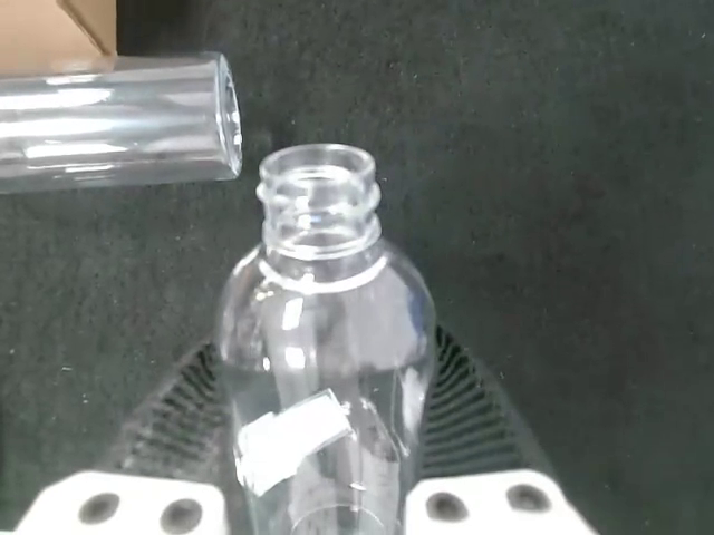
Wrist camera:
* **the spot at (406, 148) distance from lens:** 0.20 m.
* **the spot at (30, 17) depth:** 0.16 m.
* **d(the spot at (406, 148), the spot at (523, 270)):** 0.07 m.
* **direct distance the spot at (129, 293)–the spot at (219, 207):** 0.05 m.
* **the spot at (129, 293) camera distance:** 0.19 m.
